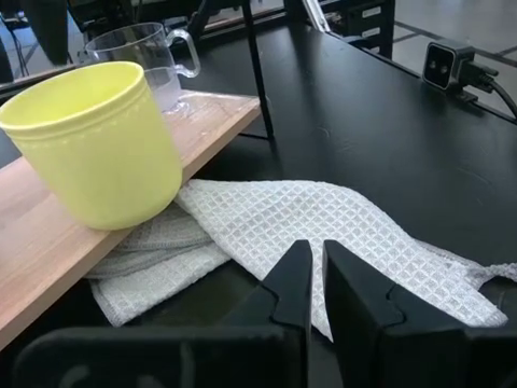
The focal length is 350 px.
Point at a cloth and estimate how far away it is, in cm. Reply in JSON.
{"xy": [254, 216], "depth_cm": 26.6}
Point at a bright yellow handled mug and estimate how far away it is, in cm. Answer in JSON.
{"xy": [82, 123], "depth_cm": 19.4}
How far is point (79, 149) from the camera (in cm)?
20.1
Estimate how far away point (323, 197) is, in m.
0.270
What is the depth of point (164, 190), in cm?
25.2
